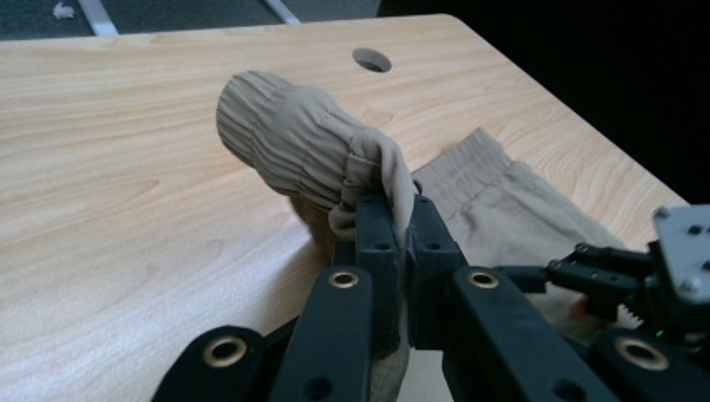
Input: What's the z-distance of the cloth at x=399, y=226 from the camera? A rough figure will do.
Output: 94 millimeters.
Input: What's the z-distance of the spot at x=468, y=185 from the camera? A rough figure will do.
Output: 332 millimeters.
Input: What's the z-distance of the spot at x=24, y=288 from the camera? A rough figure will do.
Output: 187 millimeters.
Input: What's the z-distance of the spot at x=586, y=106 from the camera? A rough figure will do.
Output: 725 millimeters.
